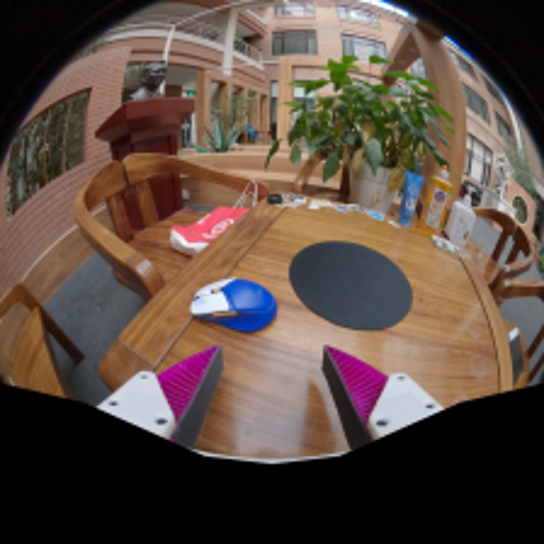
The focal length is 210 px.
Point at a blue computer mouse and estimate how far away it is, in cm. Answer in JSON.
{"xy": [234, 302], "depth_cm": 24.0}
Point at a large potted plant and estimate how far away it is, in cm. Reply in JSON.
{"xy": [372, 132], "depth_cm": 72.8}
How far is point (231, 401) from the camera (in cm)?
17.7
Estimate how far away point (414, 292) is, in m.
0.304
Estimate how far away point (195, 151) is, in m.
2.769
